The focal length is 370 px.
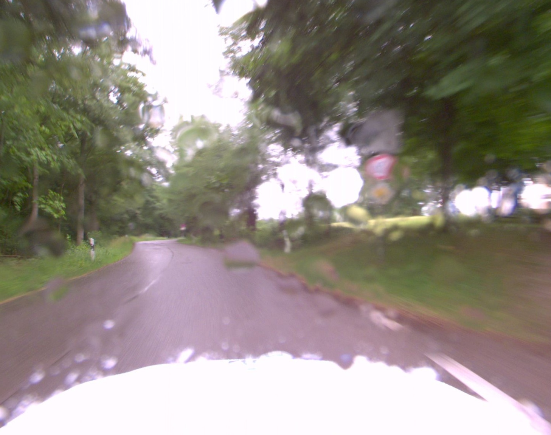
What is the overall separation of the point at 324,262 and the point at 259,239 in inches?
550

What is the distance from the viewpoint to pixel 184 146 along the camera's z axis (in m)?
40.1

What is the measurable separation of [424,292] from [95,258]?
11910 millimetres

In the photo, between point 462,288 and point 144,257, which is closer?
point 462,288

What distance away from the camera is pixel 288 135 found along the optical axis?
10436mm

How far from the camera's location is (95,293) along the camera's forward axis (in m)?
7.75

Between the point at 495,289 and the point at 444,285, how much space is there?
789mm

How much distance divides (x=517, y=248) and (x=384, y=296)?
293 centimetres

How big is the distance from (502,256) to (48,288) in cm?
1004

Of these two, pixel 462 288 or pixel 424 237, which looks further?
pixel 424 237

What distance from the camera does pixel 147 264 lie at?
45.4 feet

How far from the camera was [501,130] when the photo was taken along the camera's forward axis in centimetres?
1246

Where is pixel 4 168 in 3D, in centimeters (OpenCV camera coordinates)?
(-1304, -232, 1677)

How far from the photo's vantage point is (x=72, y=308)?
641 centimetres

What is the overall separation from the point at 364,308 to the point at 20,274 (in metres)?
9.00

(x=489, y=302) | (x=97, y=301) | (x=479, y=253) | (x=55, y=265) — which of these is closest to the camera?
(x=489, y=302)

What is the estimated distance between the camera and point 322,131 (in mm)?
10100

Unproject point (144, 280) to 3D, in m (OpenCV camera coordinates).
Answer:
(-3.57, 1.68, 9.66)

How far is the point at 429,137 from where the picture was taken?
31.3 ft

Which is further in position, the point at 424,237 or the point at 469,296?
the point at 424,237

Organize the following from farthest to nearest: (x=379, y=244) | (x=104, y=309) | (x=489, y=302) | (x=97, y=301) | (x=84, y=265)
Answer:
(x=84, y=265) > (x=379, y=244) > (x=97, y=301) > (x=104, y=309) > (x=489, y=302)

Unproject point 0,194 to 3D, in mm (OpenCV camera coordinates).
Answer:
(-13181, -1106, 16701)

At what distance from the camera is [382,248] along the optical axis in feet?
30.5
